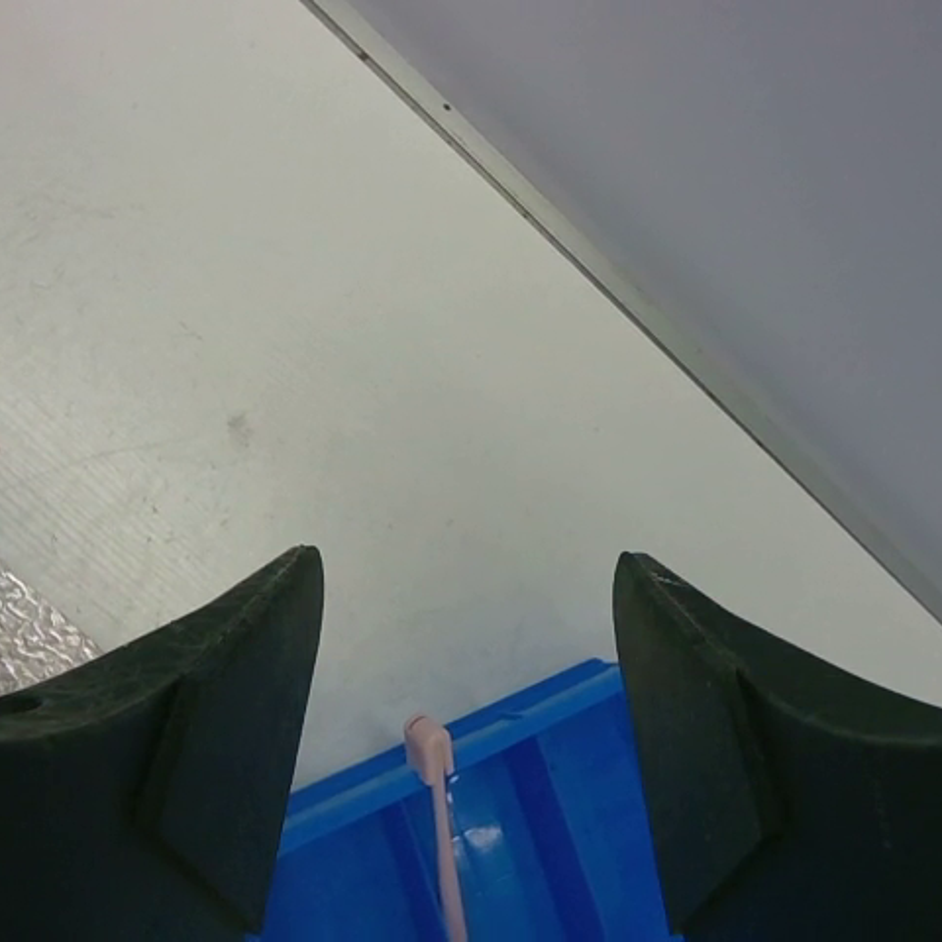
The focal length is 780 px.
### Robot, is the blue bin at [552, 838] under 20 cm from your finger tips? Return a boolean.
false

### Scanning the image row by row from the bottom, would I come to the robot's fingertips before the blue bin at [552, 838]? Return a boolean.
false

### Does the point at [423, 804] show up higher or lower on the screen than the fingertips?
lower

